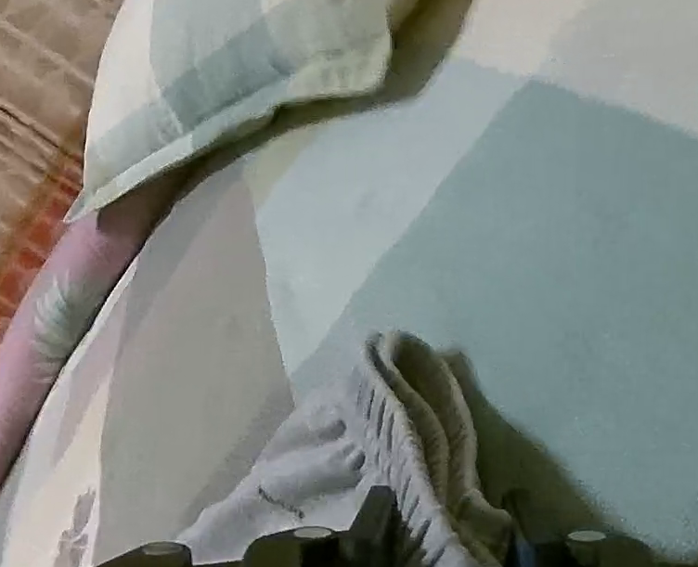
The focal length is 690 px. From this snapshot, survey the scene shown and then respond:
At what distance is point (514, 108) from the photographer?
0.914 feet

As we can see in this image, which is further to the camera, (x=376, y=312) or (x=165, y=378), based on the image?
(x=165, y=378)

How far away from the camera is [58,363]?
1.01 meters

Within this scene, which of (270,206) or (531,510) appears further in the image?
(270,206)

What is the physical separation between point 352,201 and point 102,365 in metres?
0.49

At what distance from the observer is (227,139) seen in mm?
663

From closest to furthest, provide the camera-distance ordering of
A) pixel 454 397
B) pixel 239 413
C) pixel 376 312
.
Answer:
pixel 454 397, pixel 376 312, pixel 239 413

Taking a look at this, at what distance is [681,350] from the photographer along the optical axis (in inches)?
5.67

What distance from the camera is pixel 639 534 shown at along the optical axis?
0.13 m

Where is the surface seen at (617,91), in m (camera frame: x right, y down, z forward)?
(0.091, -0.069, 0.222)

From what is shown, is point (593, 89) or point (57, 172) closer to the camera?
point (593, 89)

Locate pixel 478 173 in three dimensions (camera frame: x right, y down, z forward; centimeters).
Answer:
(5.1, -4.5, 27.3)

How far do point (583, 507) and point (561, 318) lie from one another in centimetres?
5.9

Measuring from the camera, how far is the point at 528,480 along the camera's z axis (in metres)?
0.16

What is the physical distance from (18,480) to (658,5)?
3.320ft

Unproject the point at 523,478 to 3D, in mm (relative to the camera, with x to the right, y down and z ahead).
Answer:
(43, 49, 164)

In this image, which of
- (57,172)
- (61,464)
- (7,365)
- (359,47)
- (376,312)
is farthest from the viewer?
(57,172)

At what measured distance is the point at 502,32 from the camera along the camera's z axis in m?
0.34

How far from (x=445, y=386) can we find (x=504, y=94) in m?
0.16

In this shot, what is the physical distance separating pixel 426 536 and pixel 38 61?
2.59 meters

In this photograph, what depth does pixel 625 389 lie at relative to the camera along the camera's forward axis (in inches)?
6.02

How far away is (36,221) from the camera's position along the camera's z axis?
8.096ft

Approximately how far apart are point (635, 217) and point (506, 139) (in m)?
0.10
